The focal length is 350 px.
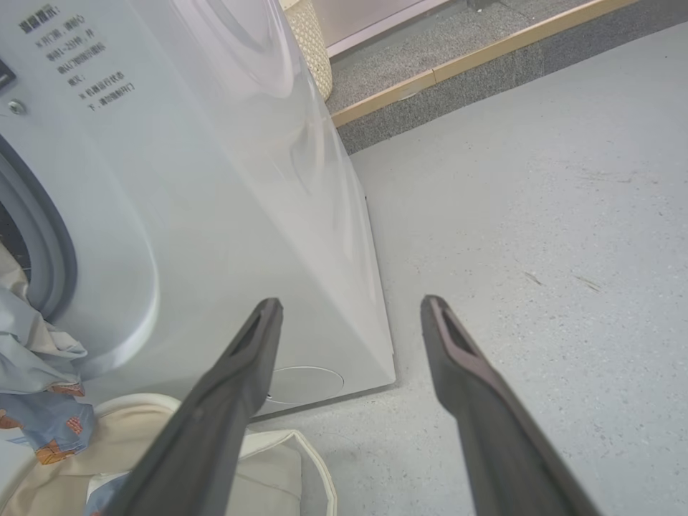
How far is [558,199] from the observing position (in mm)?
556

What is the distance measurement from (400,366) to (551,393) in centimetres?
18.4

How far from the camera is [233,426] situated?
74 millimetres

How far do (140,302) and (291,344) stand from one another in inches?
5.80

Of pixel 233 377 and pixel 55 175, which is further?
pixel 55 175

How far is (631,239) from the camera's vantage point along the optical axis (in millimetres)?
468

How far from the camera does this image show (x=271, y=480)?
365 mm

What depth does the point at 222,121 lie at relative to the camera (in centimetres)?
21.0

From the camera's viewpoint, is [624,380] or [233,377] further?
[624,380]

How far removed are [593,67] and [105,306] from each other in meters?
0.974

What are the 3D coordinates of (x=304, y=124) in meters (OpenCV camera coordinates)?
(-0.046, -0.153, 0.404)

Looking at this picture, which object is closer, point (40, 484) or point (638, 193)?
point (40, 484)

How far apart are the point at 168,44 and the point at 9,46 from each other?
7.5 cm

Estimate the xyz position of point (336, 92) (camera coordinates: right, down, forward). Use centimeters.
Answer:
(-2.0, -40.8, 86.9)

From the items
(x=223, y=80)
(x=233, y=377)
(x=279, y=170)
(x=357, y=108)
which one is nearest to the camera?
(x=233, y=377)

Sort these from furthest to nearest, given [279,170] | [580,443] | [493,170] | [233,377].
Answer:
[493,170] → [580,443] → [279,170] → [233,377]

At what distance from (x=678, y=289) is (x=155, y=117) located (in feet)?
1.840

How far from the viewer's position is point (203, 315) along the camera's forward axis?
32.2 centimetres

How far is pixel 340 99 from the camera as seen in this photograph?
831 millimetres

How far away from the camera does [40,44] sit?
0.533 ft

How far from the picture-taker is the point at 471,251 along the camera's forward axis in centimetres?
56.0

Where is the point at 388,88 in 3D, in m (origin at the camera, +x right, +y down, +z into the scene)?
(0.096, -0.376, 0.777)

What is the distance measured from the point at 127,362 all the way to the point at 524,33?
2.949 ft
